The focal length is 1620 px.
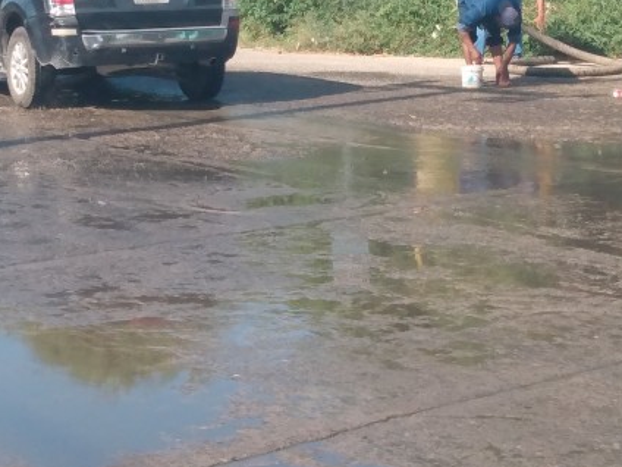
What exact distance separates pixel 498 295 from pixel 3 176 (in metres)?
4.96

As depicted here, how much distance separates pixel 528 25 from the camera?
771 inches

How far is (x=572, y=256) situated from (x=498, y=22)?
26.8 feet

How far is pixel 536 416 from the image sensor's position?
586cm

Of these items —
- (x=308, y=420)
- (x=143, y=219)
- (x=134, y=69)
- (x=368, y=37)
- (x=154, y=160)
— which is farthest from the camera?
(x=368, y=37)

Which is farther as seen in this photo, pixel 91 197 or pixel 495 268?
pixel 91 197

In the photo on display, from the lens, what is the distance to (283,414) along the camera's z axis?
5940 millimetres

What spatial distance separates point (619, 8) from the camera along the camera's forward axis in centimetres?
2055

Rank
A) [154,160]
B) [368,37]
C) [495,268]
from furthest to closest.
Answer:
1. [368,37]
2. [154,160]
3. [495,268]

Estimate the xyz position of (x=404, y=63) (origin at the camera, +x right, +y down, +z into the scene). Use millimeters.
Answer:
(1161, -2111, 20153)

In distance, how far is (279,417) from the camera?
5.91 m

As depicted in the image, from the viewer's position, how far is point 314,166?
38.4 feet

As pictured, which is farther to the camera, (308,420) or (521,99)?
(521,99)

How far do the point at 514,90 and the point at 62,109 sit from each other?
4630 mm

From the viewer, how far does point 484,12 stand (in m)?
16.2

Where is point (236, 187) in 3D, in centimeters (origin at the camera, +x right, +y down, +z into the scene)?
(-50, -31, 1085)

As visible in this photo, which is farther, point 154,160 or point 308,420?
point 154,160

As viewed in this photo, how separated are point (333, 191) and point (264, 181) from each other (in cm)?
67

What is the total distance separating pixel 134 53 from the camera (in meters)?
14.7

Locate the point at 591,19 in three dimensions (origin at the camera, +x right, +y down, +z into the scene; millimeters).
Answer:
(3516, -2671, 20234)

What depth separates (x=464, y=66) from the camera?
17.5m

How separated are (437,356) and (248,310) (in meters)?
1.16

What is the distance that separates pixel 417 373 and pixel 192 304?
1.55 m
